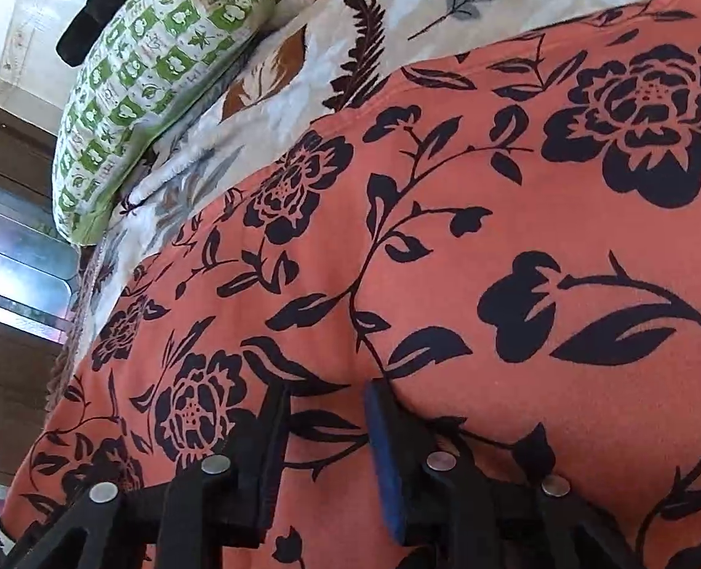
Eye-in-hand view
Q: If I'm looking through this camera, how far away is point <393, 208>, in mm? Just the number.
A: 139
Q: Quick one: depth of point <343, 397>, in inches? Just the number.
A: 4.6
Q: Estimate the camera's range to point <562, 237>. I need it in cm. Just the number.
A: 9.6
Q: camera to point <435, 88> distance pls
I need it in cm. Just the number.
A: 15.6
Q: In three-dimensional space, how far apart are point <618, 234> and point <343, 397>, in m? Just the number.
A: 0.097
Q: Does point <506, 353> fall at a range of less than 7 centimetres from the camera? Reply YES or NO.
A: NO
